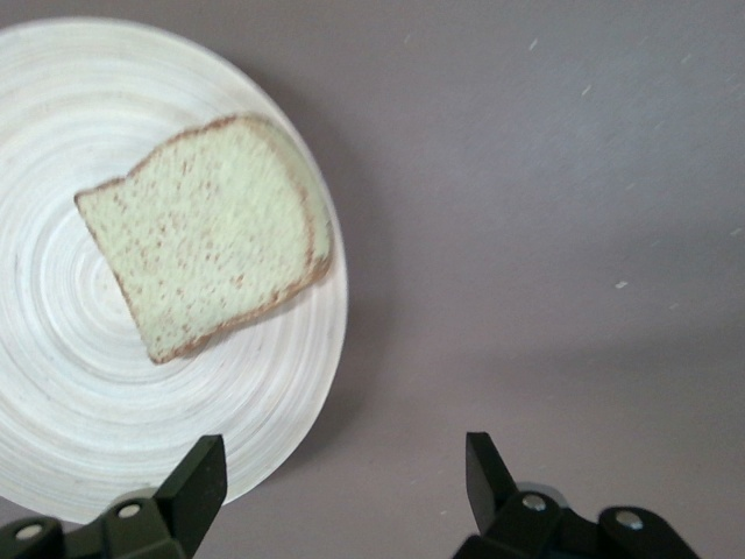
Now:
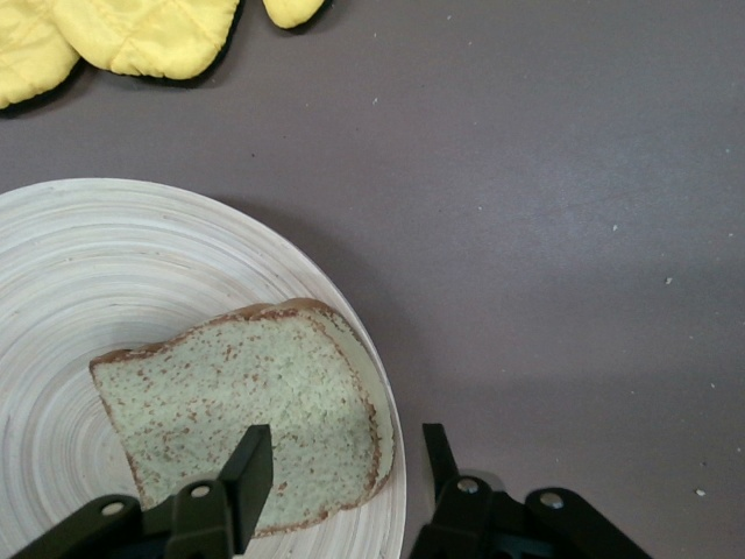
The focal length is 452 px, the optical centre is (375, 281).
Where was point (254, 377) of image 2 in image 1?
[207, 185]
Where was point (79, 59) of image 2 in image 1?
out of view
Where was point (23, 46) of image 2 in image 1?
out of view
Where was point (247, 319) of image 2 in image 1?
[196, 133]
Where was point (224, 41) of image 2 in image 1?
out of view
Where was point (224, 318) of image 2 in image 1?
[178, 136]
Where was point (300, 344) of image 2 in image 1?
[240, 147]
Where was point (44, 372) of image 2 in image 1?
[40, 214]
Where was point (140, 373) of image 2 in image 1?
[115, 198]
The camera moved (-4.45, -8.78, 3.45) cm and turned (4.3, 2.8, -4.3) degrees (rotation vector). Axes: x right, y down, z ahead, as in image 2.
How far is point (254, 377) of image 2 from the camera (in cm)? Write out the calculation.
Same point in image 1: (207, 185)
Lens distortion: small
Without the rotation = (207, 185) rotated by (-4.3, -2.8, 4.3) degrees = (190, 205)
Parallax in y = 205 − 377 = -172 px
Pixels from centre = 205 − 281 = -76 px
Depth = (focal length × move down − pixels from centre × move ahead) / parallax = (452 × (-8.78) − (-76) × 3.45) / (-172) = (-3968.56 − (-262.2)) / (-172) = -3706.36 / (-172) = 21.5 cm
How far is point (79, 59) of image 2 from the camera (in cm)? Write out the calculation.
Same point in image 1: out of view, so can't triangulate
Depth ≈ 26.4 cm
